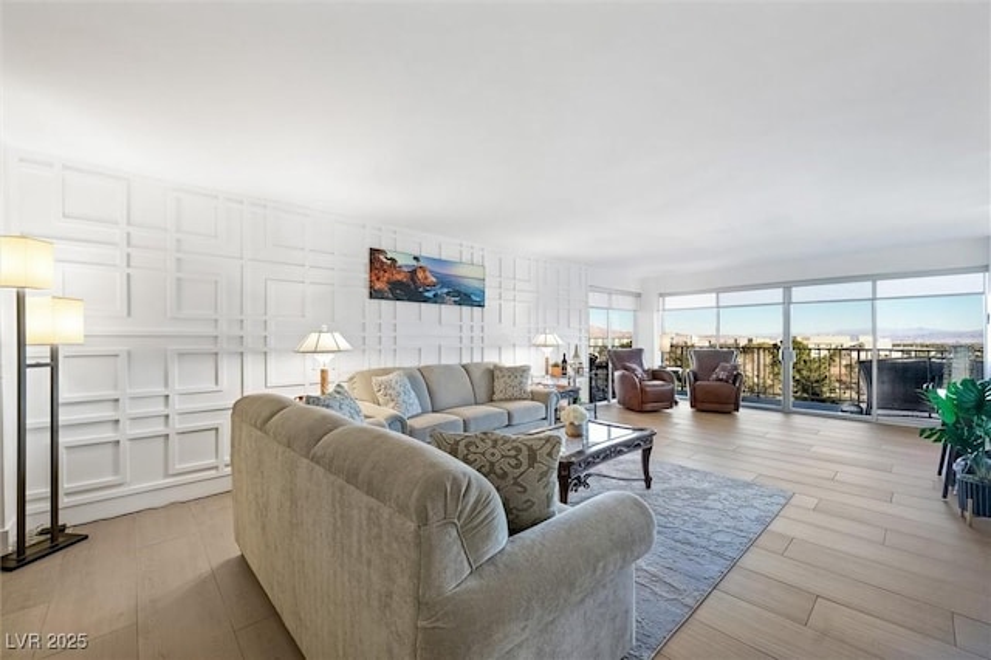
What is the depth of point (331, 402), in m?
2.52
